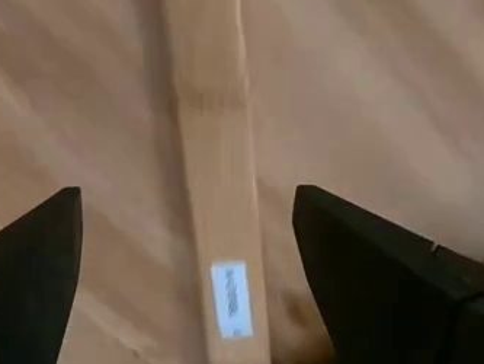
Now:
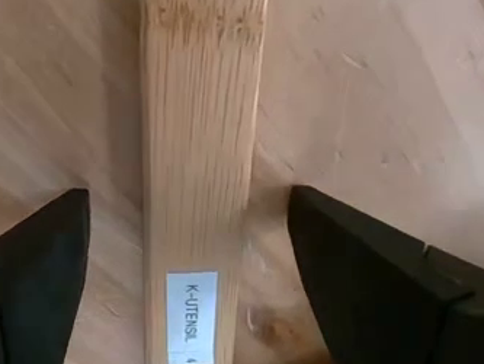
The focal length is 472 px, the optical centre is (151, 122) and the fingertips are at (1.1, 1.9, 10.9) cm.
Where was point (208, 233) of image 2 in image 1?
[235, 232]
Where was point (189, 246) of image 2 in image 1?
[223, 243]
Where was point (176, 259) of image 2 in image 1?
[216, 253]
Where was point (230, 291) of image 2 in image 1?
[257, 278]
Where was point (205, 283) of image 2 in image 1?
[238, 271]
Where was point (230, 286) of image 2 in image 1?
[256, 273]
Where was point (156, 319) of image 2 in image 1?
[207, 300]
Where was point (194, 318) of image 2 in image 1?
[233, 299]
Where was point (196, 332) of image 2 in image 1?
[237, 310]
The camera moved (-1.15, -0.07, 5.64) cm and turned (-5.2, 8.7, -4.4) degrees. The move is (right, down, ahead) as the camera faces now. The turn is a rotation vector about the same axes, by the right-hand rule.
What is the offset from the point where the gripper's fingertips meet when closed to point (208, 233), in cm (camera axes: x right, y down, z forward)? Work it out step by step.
Match in image 1: (235, 232)
Lens distortion: small
Without the rotation = (235, 232) rotated by (5.2, -8.7, 4.4) degrees = (155, 190)
Parallax in x = 155 - 208 = -53 px
Pixels from centre = 155 - 151 = 4 px
Depth = (focal length * move right - pixels from centre * move ahead) / parallax = (472 * (-1.15) - 4 * 5.64) / (-53) = (-542.8 - 22.56) / (-53) = -565.36 / (-53) = 10.7 cm
Right of the camera = (x - centre x) * depth / focal length = (208 - 151) * 10.7 / 472 = 1.3 cm
Down from the camera = (y - centre y) * depth / focal length = (233 - 122) * 10.7 / 472 = 2.5 cm
From the fingertips = (right, down, depth) - fingertips = (1.3, 2.5, 10.7) - (1.1, 1.9, 10.9) = (0.2, 0.6, -0.2) cm
Would closing now pinch that exact spot? yes
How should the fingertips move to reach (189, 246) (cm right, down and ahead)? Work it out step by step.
Match in image 1: (223, 243)
Lens distortion: small
Without the rotation = (223, 243) rotated by (5.2, -8.7, 4.4) degrees = (143, 200)
Parallax in x = 143 - 189 = -46 px
Pixels from centre = 143 - 151 = -8 px
Depth = (focal length * move right - pixels from centre * move ahead) / parallax = (472 * (-1.15) - (-8) * 5.64) / (-46) = (-542.8 - (-45.12)) / (-46) = -497.68 / (-46) = 10.8 cm
Right of the camera = (x - centre x) * depth / focal length = (189 - 151) * 10.8 / 472 = 0.9 cm
Down from the camera = (y - centre y) * depth / focal length = (246 - 122) * 10.8 / 472 = 2.8 cm
From the fingertips = (right, down, depth) - fingertips = (0.9, 2.8, 10.8) - (1.1, 1.9, 10.9) = (-0.2, 0.9, -0.1) cm
Would closing now pinch that exact spot? yes
